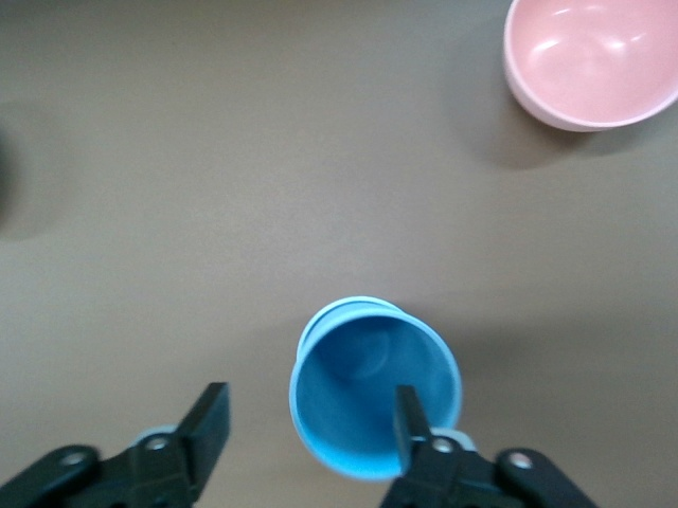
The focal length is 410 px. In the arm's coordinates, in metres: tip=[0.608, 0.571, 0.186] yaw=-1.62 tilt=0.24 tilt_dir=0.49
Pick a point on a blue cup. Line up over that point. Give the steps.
Blue cup: pixel (363, 348)
Going straight down, the gripper lands at: (354, 346)
Offset right in the image ≈ 0.008 m
Offset up in the image ≈ -0.002 m
Image right, in the arm's axes = (cos(yaw), sin(yaw)) = (cos(-1.62), sin(-1.62)) = (-0.049, -0.999)
Image up, in the arm's axes = (-sin(yaw), cos(yaw)) = (0.999, -0.049)
Move = offset right × image right + offset up × image up = 0.008 × (-0.049, -0.999) + (-0.002) × (0.999, -0.049) = (-0.002, -0.008) m
New position = tip + move = (0.608, 0.571) + (-0.002, -0.008) = (0.606, 0.563) m
Distance to move = √((-0.002)² + (-0.008)²) = 0.008 m
Already lined up (within 0.02 m)? 0.008 < 0.02, so yes
